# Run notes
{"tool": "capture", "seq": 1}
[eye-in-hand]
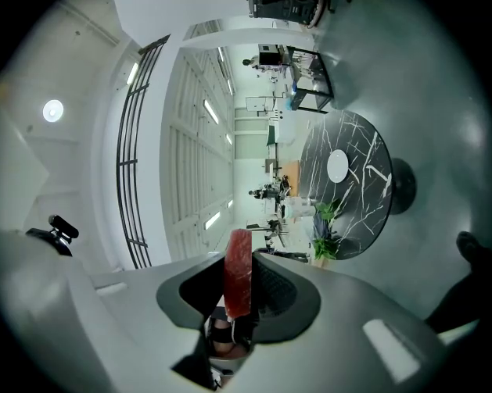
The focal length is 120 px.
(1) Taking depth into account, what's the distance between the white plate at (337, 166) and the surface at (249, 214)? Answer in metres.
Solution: 6.75
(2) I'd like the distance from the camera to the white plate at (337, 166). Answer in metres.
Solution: 0.48
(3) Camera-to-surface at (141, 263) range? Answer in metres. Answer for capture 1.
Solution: 1.89
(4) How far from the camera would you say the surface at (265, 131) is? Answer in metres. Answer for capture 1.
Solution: 6.27
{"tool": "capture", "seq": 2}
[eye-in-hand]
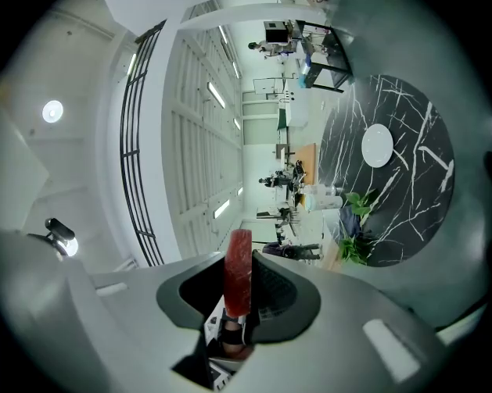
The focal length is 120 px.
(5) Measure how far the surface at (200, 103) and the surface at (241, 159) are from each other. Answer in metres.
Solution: 4.49
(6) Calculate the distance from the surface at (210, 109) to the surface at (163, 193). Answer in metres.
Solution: 3.01
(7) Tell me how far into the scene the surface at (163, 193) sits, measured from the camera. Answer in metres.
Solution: 1.41
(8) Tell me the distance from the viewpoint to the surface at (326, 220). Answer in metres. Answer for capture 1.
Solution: 0.58
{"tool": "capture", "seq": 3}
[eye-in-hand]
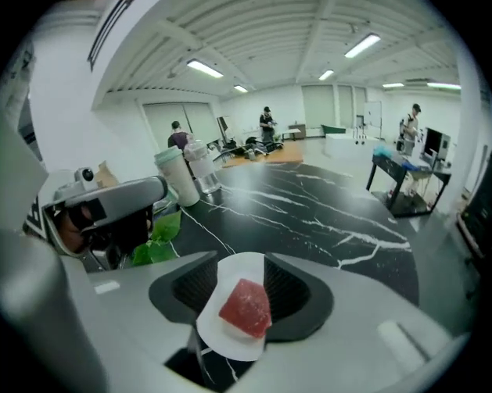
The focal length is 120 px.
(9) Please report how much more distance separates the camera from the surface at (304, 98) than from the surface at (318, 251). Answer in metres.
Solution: 4.16
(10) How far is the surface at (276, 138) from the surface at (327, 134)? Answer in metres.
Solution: 2.56
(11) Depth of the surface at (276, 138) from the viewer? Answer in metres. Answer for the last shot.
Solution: 1.81
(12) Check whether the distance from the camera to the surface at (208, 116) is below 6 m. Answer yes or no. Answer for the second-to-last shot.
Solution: yes
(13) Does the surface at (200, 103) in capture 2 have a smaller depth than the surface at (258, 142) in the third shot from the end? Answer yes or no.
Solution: yes
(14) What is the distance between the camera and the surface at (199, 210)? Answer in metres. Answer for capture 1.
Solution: 3.11
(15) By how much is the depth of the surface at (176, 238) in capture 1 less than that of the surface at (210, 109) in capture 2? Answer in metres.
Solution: 0.84
